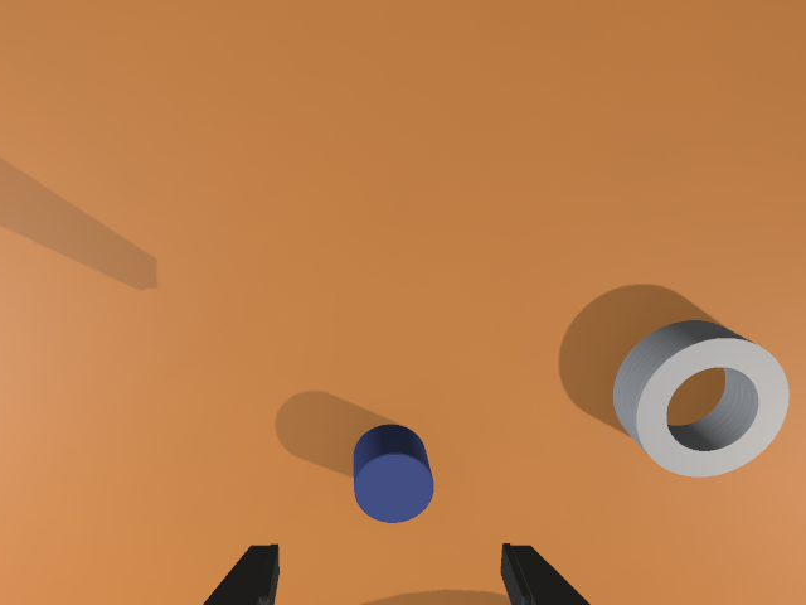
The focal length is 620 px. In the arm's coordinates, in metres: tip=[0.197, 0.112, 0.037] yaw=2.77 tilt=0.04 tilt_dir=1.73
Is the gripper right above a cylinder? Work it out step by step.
Cylinder: at (392, 474)
Going straight down, the gripper lands at: (374, 419)
Gap right in the picture ≈ 0.005 m
Gap up in the picture ≈ -0.010 m
Picture right, in the arm's axes = (cos(yaw), sin(yaw)) = (cos(2.77), sin(2.77)) = (-0.932, 0.363)
Picture up, in the arm's axes = (-sin(yaw), cos(yaw)) = (-0.363, -0.932)
Move = gap right × picture right + gap up × picture up = 0.005 × (-0.932, 0.363) + (-0.010) × (-0.363, -0.932) = (-0.001, 0.011) m
Goal = tip + move = (0.197, 0.112) + (-0.001, 0.011) = (0.196, 0.123) m
Length of the move = √((-0.001)² + 0.011²) = 0.011 m
Lined up (within 0.02 m)? 0.011 < 0.02, so yes
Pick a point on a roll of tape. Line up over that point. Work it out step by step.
Roll of tape: at (729, 420)
Going straight down, the gripper lands at: (374, 419)
Gap right in the picture ≈ 0.129 m
Gap up in the picture ≈ 0.003 m
Picture right, in the arm's axes = (cos(yaw), sin(yaw)) = (cos(2.77), sin(2.77)) = (-0.932, 0.363)
Picture up, in the arm's axes = (-sin(yaw), cos(yaw)) = (-0.363, -0.932)
Move = gap right × picture right + gap up × picture up = 0.129 × (-0.932, 0.363) + 0.003 × (-0.363, -0.932) = (-0.121, 0.044) m
Goal = tip + move = (0.197, 0.112) + (-0.121, 0.044) = (0.076, 0.156) m
Length of the move = √((-0.121)² + 0.044²) = 0.129 m
Lined up already (within 0.02 m)? 0.129 ≥ 0.02, so no
